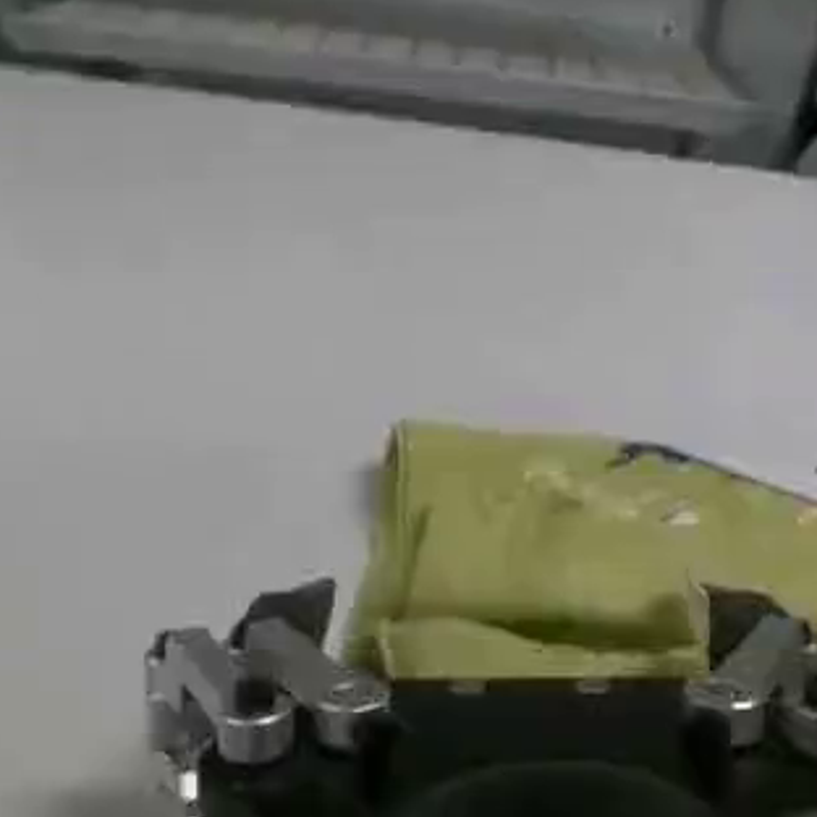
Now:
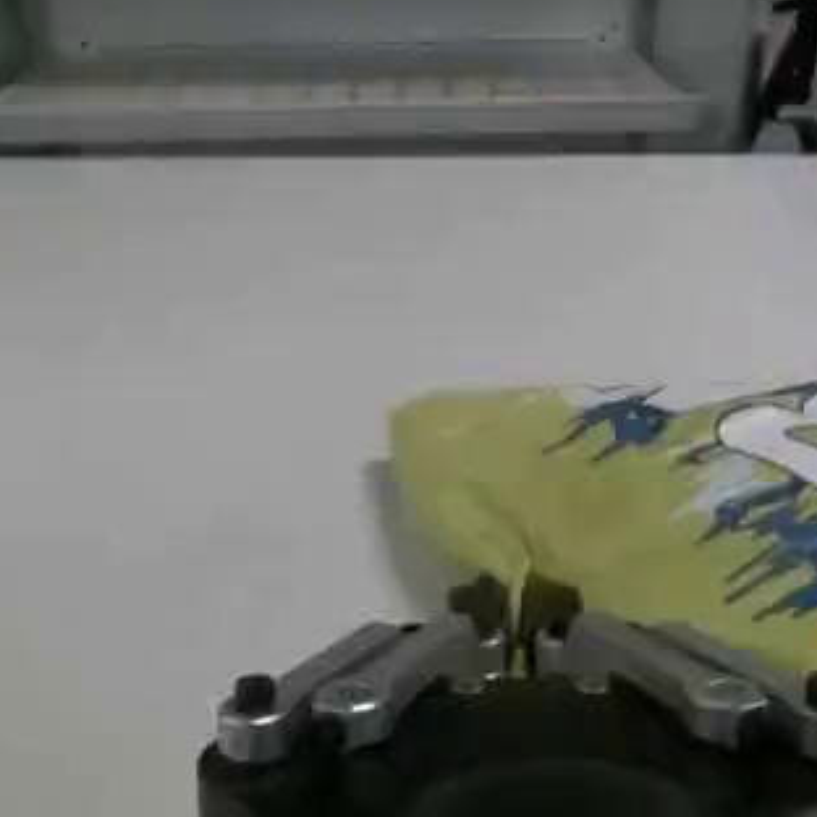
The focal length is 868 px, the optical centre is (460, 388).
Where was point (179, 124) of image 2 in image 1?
[238, 58]
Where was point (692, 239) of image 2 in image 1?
[724, 248]
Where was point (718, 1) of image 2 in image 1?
[787, 9]
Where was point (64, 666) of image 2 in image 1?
[98, 561]
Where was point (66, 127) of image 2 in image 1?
[127, 45]
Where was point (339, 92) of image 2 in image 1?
[398, 49]
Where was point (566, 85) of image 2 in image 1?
[624, 73]
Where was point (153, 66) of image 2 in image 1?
out of view
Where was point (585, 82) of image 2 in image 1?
[643, 73]
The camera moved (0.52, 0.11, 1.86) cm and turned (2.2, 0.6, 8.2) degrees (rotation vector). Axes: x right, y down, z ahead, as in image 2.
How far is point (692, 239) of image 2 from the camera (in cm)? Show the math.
Same point in image 1: (724, 248)
Lens distortion: small
With the camera's turn undone = (724, 248) rotated by (-2.2, -0.6, -8.2) degrees = (692, 247)
Disparity in y = 247 - 239 = 8 px, too small to triangulate
Depth by eye: about 45.9 cm
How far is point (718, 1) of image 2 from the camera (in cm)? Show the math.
Same point in image 1: (787, 9)
Lens distortion: small
With the camera's turn undone = (787, 9) rotated by (-2.2, -0.6, -8.2) degrees = (718, 8)
Disparity in y = 8 - 1 = 7 px, too small to triangulate
Depth by eye: about 96.6 cm
